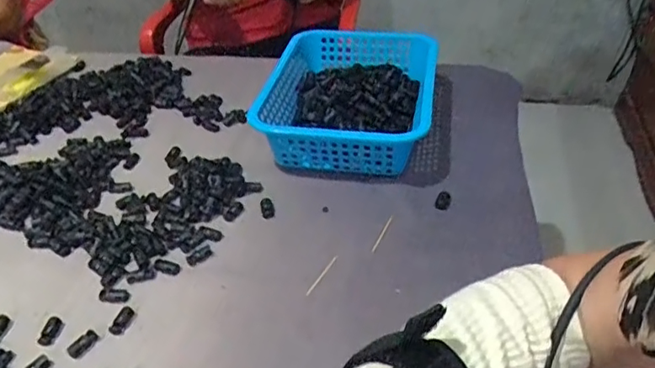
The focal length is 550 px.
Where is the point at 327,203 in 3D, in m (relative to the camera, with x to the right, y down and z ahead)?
(0.000, 0.023, 0.655)

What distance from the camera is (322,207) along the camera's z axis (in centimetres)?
65.2

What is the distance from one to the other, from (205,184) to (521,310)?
47.9cm

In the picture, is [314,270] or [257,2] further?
[257,2]

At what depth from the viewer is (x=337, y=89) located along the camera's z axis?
77.2cm

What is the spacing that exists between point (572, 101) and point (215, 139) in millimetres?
1299

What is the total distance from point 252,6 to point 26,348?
0.700m

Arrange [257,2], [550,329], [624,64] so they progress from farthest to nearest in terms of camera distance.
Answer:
[624,64] → [257,2] → [550,329]

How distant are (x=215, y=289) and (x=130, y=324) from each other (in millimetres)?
88

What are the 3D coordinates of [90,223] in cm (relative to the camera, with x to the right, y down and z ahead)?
(-27.0, 4.5, 63.2)

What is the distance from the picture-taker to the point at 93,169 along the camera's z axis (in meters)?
0.719

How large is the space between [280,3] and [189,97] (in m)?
0.269

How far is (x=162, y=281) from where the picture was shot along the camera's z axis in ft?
1.872

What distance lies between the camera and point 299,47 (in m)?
0.846

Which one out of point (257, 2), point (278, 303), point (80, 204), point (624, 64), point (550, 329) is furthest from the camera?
point (624, 64)

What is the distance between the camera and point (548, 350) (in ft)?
0.889

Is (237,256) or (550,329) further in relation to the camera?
(237,256)

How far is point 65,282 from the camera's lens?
0.574m

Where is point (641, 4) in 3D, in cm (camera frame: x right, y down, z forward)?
(84.3, -48.3, 149.1)

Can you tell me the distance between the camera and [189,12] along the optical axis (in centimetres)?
119.2

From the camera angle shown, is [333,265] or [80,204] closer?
[333,265]

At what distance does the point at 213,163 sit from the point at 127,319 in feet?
0.815

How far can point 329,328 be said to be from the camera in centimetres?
52.7
